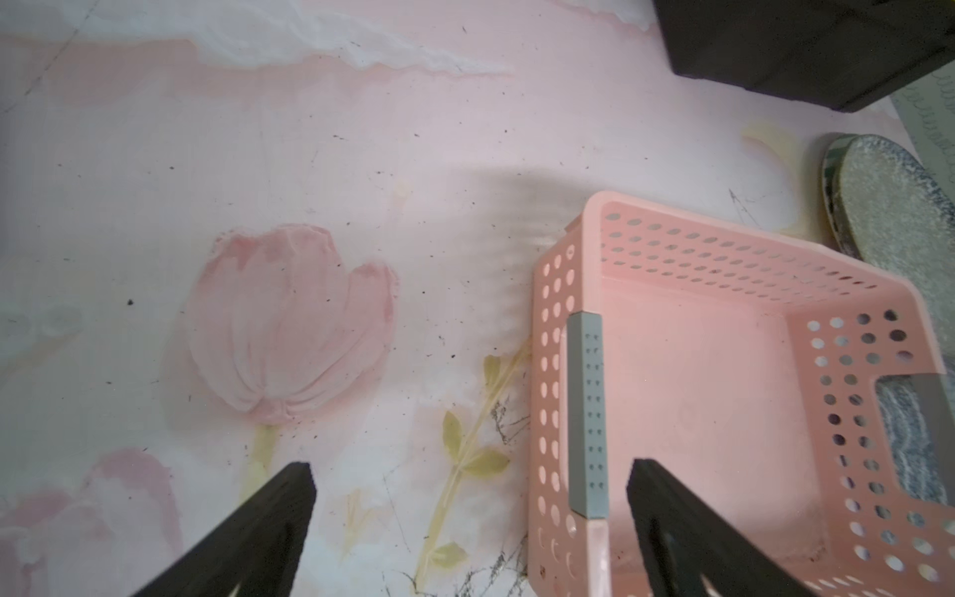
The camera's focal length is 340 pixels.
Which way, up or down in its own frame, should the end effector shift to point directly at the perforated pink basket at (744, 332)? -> down
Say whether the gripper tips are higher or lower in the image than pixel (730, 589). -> higher
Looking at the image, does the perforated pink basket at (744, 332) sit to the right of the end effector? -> yes
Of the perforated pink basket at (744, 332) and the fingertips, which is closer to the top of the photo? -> the perforated pink basket at (744, 332)
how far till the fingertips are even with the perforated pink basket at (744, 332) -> 184 millimeters
